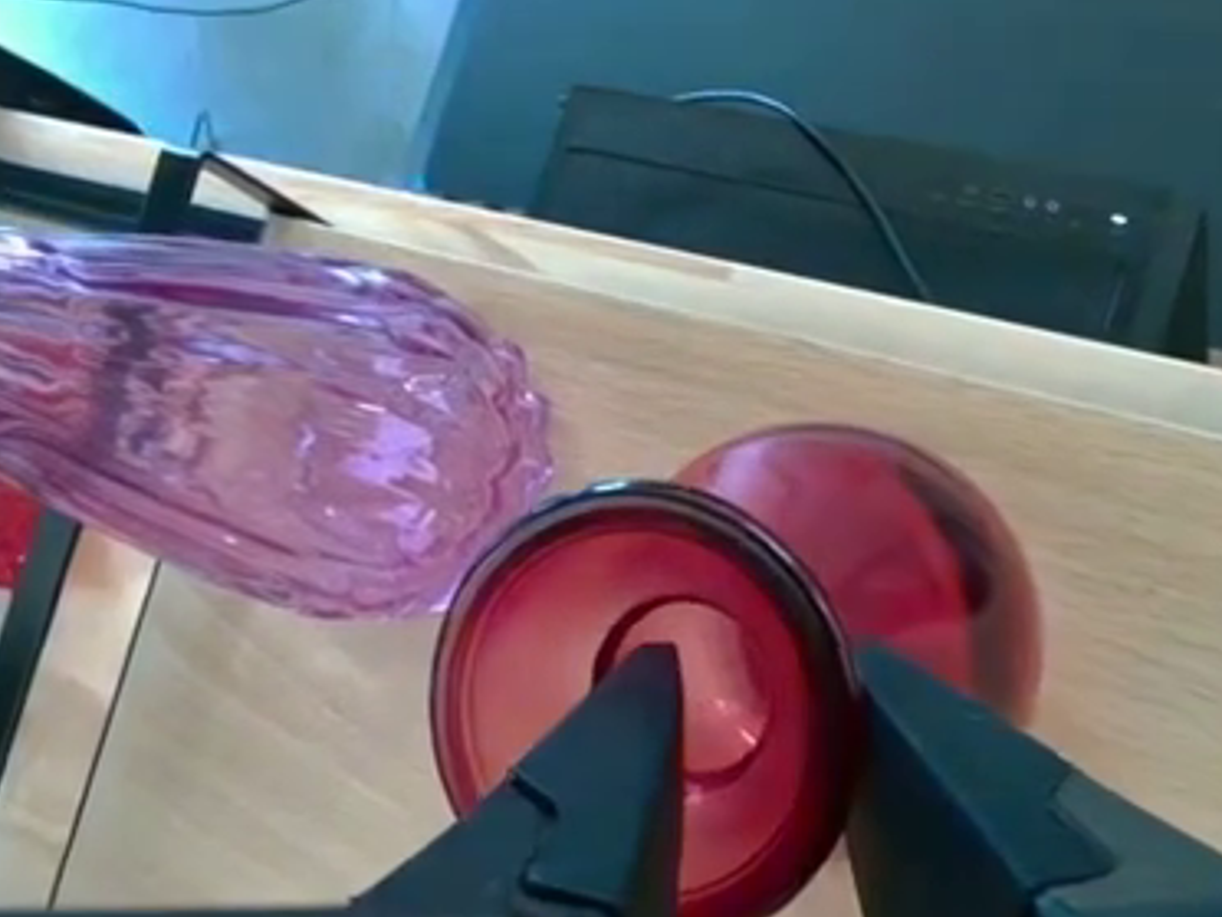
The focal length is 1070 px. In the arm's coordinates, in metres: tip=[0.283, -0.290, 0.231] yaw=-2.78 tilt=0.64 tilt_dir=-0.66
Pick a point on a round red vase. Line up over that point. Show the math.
Round red vase: pixel (744, 691)
Going straight down, the gripper lands at: (762, 683)
Offset right in the picture ≈ 0.000 m
Offset up in the picture ≈ -0.001 m
Picture right, in the arm's axes = (cos(yaw), sin(yaw)) = (cos(-2.78), sin(-2.78)) = (-0.935, -0.354)
Picture up, in the arm's axes = (-sin(yaw), cos(yaw)) = (0.354, -0.935)
Move = offset right × picture right + offset up × picture up = 0.000 × (-0.935, -0.354) + (-0.001) × (0.354, -0.935) = (0.000, 0.001) m
New position = tip + move = (0.283, -0.290) + (0.000, 0.001) = (0.283, -0.289) m
Distance to move = √(0.000² + 0.001²) = 0.001 m
Already lined up (within 0.02 m)? 0.001 < 0.02, so yes
